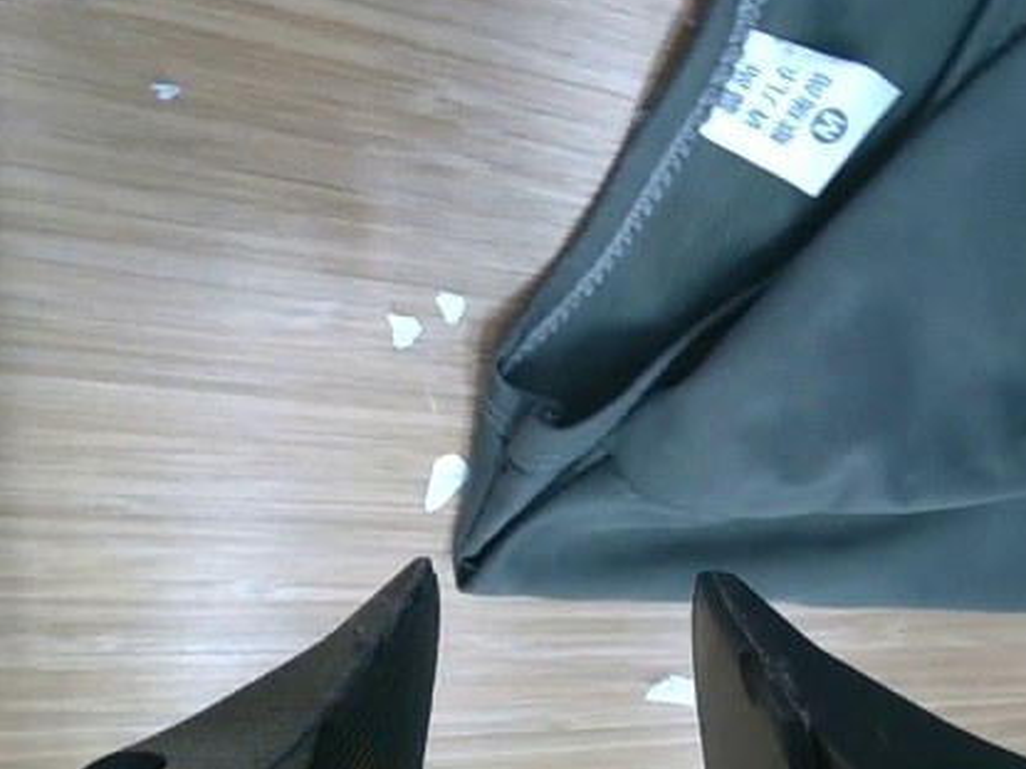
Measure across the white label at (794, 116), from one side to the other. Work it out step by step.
Physical size ≈ 2.2 cm
Opposite edges: (766, 168), (827, 58)
Size in pixels = √((827 − 766)² + (168 − 58)²) = 126 px
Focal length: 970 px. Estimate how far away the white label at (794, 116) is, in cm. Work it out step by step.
Depth = focal length × physical size / size in pixels = 970 × 2.2 / 126 = 16.9 cm
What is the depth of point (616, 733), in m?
0.309
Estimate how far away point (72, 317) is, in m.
0.171
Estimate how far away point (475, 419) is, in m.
0.214
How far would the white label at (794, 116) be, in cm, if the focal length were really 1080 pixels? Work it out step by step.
Depth = focal length × physical size / size in pixels = 1080 × 2.2 / 126 = 18.9 cm
